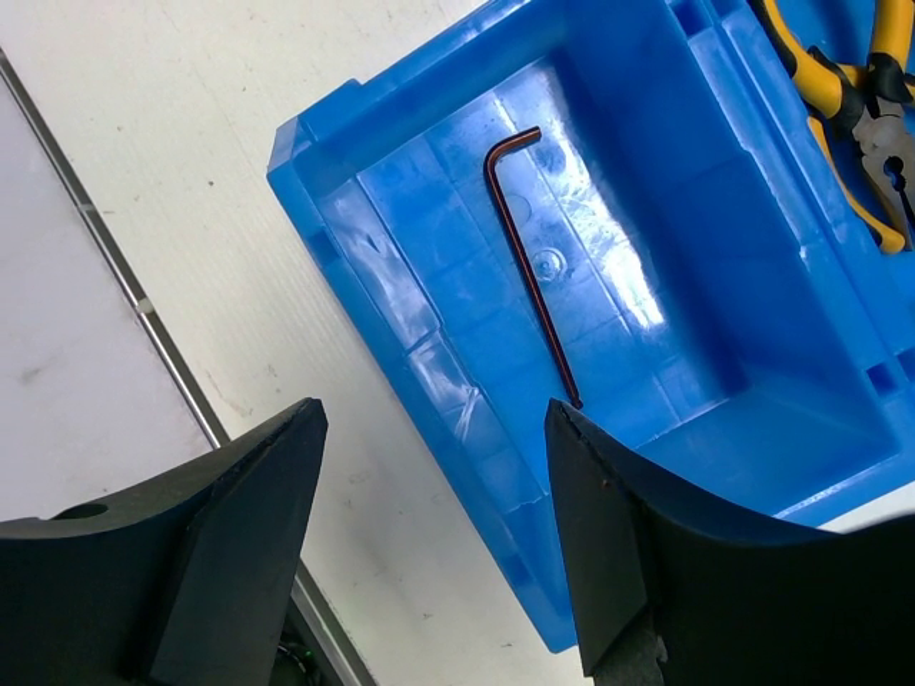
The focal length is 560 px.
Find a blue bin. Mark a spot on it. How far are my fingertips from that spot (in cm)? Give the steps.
Where the fingertips would meet: pixel (434, 413), depth ~ 14.9 cm
Blue bin: pixel (729, 307), depth ~ 26.4 cm
Forward = object depth - fingertip depth = 26.4 - 14.9 = 11.5 cm
Right of the fingertips ~ 13.5 cm
Down from the fingertips ~ -3.7 cm
Distance = sqrt(forward**2 + right**2 + down**2) = sqrt(11.5**2 + 13.5**2 + (-3.7)**2) = 18.1 cm
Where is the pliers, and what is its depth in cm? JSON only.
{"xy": [859, 99], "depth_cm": 25.0}
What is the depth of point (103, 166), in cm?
31.2
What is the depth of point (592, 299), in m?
0.294
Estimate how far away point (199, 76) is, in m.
0.301
